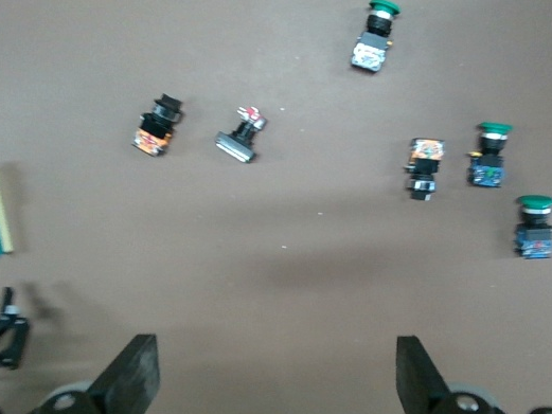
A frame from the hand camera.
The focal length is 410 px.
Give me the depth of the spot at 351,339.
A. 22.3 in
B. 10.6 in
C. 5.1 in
A

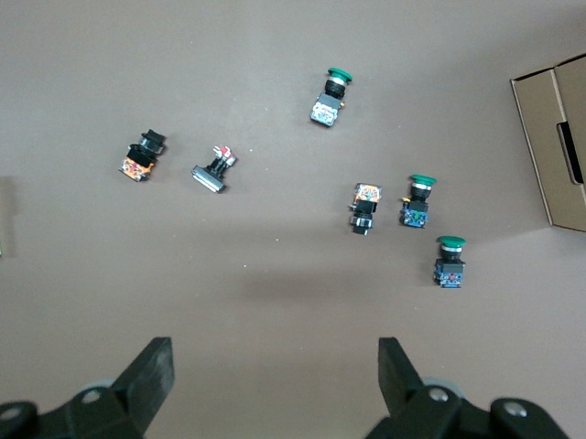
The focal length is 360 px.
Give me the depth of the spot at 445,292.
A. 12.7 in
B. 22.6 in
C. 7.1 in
B

